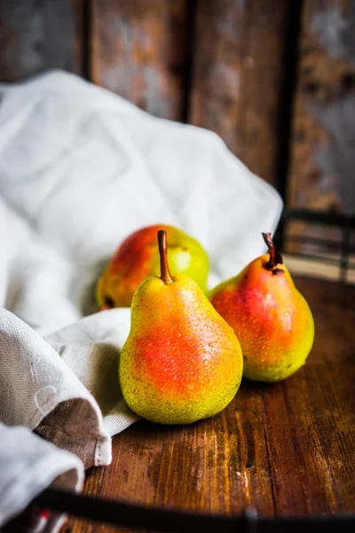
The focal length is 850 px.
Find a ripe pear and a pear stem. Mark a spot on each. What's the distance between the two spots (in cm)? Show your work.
Ripe pear: at (177, 351), depth ≈ 43.8 cm
Pear stem: at (164, 258), depth ≈ 45.0 cm
Difference in the image plane ≈ 4.9 cm
Depth difference = 45.0 − 43.8 = 1.2 cm
Straight-line distance = √(difference in the image plane² + depth difference²) = √(4.9² + 1.2²) = 5.0 cm
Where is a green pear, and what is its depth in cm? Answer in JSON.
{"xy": [147, 264], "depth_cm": 55.2}
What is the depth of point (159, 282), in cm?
45.6
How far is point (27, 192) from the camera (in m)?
0.650
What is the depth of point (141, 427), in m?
0.452
